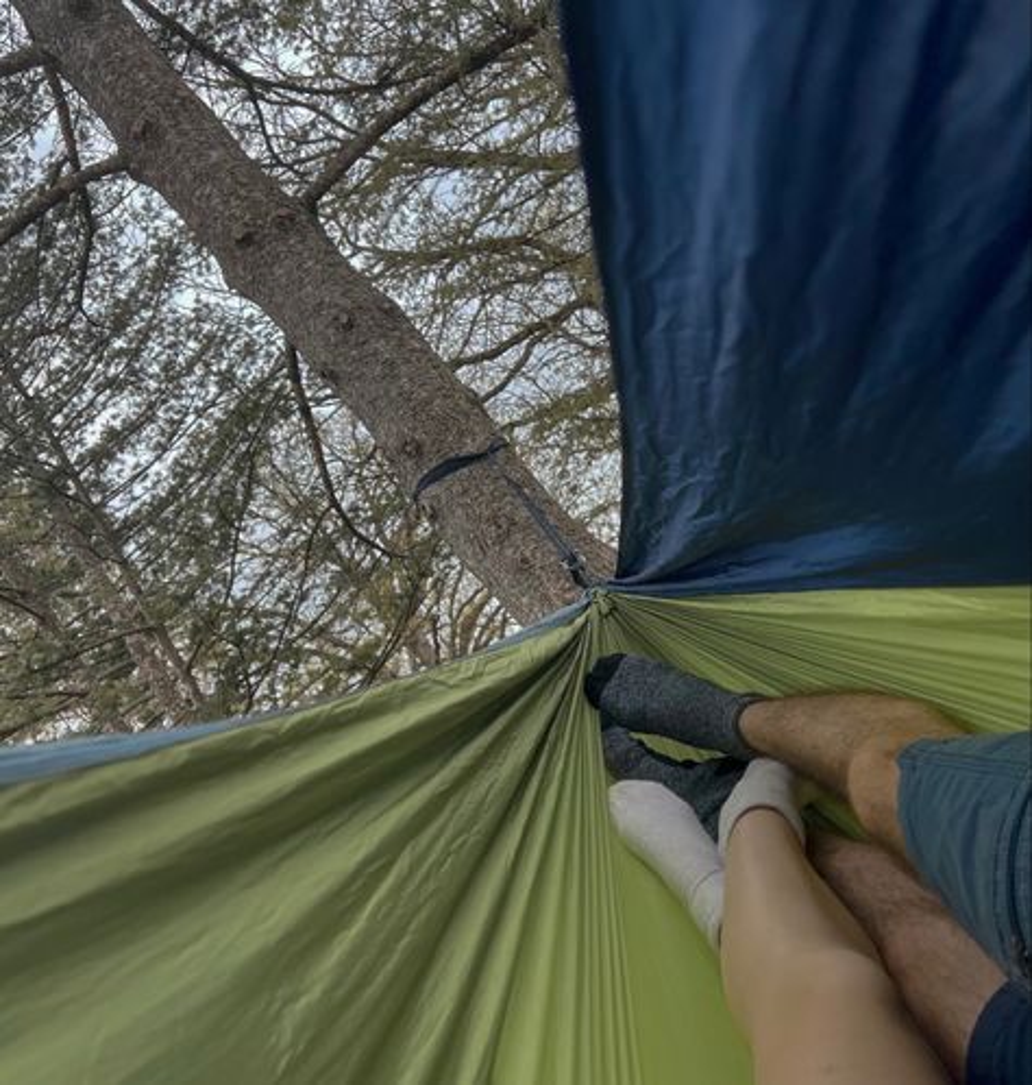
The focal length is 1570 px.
Which is farther out, the tree branch @ [323, 456] or the white sock @ [671, 848]?
tree branch
Can you tell how far the sock @ [669, 704] is from the camera? (Unit: m) Round it. Leave out the unit.
2.1
How far away does the point at [943, 70] sit from the point where this was shot? (Unit: m) Round it. Leave out the unit.
1.5
Report the depth value at the point at [946, 177]. (Unit: m) Round it. Leave out the unit.
1.5
I need to know: is the point at [965, 696] nearer the camera than the point at [865, 5] is?
no
How far is the tree branch @ [323, 456] to the white sock @ [671, 848]? (Unit: m) Round it. Leave out the unit.
2.5
For the log: distance between the point at [965, 696] and the sock @ [669, 704]? (Unit: m) Round it. Leave out the unit.
0.4
